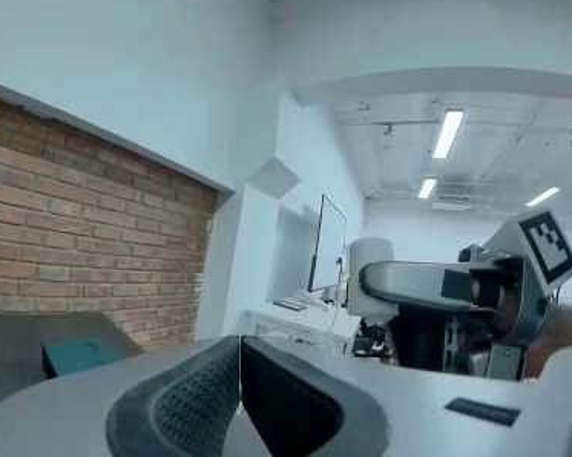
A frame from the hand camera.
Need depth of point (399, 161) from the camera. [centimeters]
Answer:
Roughly 422.9 cm
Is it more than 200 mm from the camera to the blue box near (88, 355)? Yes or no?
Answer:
Yes
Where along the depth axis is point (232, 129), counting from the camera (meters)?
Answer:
Roughly 1.206 m
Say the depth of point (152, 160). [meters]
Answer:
Roughly 0.900 m
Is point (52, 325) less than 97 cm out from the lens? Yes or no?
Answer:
Yes
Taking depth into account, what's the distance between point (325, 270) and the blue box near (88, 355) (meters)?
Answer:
Roughly 2.287 m
